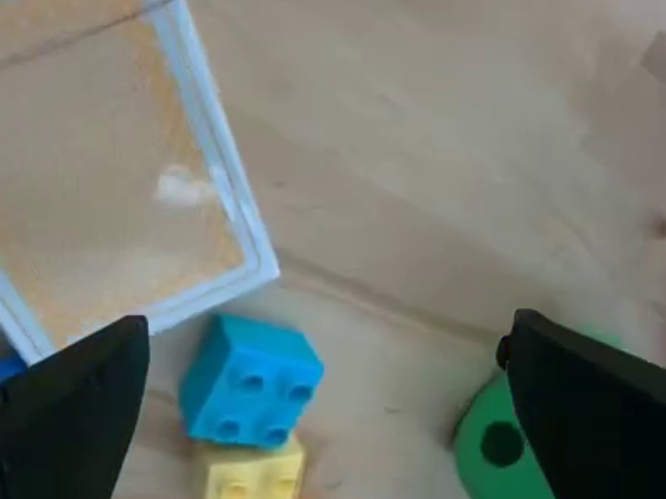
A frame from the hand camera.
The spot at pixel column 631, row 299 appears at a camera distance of 243 mm.
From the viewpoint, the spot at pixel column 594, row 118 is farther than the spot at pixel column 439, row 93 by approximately 29 mm.
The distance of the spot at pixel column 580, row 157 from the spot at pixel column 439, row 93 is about 65 mm.
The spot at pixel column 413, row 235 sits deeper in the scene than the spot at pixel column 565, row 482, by 89 mm.
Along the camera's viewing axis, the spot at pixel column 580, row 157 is 195 mm out.
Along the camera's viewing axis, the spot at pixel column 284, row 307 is 171 mm out.
